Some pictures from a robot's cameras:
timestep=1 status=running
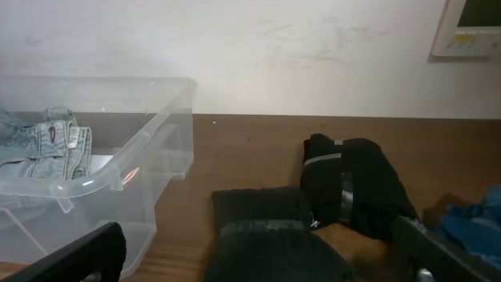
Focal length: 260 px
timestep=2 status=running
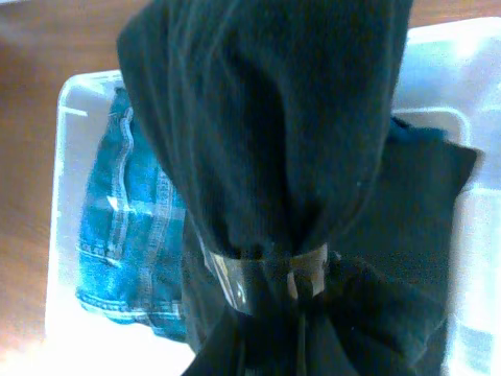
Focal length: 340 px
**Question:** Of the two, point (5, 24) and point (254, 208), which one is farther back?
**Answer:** point (5, 24)

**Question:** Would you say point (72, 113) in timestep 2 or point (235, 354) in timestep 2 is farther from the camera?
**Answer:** point (72, 113) in timestep 2

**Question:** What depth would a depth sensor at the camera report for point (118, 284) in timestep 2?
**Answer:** 12.2 inches

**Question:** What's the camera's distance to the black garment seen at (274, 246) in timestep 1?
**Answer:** 9.9 inches

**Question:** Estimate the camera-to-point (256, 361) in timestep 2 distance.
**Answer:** 3.0 inches

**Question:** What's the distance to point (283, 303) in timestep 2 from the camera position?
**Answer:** 3.2 inches

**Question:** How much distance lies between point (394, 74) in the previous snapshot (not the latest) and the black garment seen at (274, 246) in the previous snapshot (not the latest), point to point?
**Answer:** 19.2 inches

